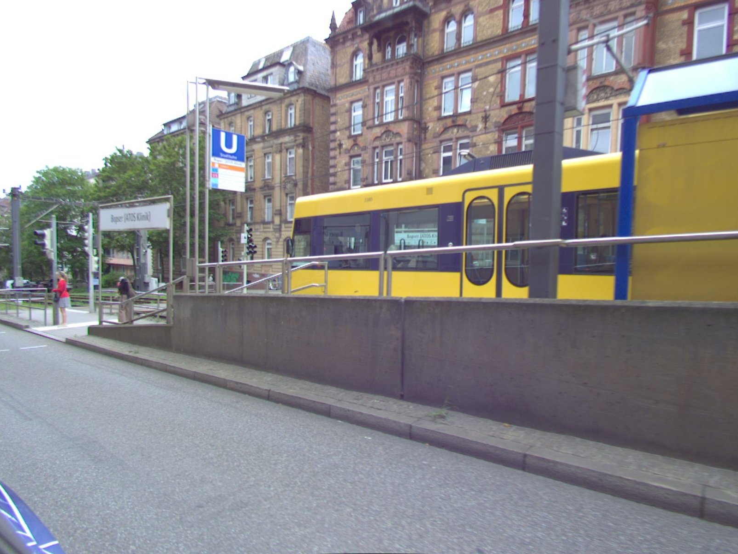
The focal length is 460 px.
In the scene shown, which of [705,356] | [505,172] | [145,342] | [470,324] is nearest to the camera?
[705,356]

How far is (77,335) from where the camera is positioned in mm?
12740

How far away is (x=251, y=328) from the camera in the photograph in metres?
6.82

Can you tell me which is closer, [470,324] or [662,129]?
[662,129]

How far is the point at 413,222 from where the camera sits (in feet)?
38.6

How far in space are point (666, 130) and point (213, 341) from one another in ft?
21.7

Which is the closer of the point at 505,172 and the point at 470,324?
the point at 470,324

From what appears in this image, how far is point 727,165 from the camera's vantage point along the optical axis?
3.30 meters

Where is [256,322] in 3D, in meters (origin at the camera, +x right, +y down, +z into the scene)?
(-1.61, 0.64, 6.67)

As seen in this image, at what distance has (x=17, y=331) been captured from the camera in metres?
14.5

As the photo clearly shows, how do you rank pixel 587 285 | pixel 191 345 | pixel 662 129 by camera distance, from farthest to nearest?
pixel 191 345 > pixel 587 285 > pixel 662 129

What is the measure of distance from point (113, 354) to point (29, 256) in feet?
191

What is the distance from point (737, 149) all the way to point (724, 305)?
1.11m

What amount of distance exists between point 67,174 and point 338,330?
60.4m

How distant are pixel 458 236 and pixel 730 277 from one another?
16.1 feet

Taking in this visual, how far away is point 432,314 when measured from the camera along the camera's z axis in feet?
15.2

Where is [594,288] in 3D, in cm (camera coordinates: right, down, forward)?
(324, 16, 654)

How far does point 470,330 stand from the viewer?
4.34 metres

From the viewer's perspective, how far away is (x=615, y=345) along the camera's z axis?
3484 mm

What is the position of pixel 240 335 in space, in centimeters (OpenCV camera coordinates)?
(-194, 86, 698)

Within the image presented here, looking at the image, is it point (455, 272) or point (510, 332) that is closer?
point (510, 332)

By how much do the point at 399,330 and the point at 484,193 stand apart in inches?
148

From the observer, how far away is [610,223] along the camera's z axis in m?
8.60
